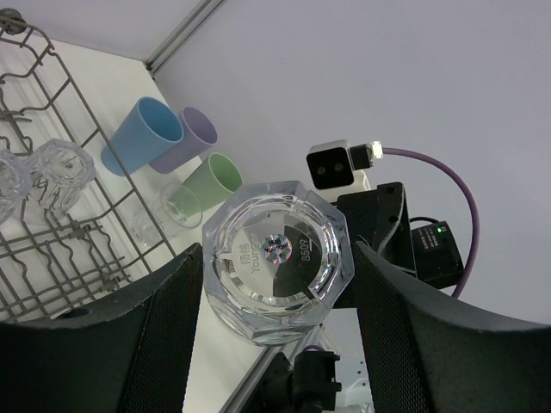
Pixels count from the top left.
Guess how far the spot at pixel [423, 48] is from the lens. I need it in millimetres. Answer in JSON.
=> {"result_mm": 652}
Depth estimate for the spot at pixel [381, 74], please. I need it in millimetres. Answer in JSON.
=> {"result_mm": 689}
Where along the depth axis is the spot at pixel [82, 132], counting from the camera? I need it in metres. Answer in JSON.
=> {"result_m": 0.560}
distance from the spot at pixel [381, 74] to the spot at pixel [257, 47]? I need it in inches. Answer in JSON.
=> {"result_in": 11.3}
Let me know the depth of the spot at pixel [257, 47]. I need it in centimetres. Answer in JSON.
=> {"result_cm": 77.1}
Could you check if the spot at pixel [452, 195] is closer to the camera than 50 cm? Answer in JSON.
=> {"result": false}
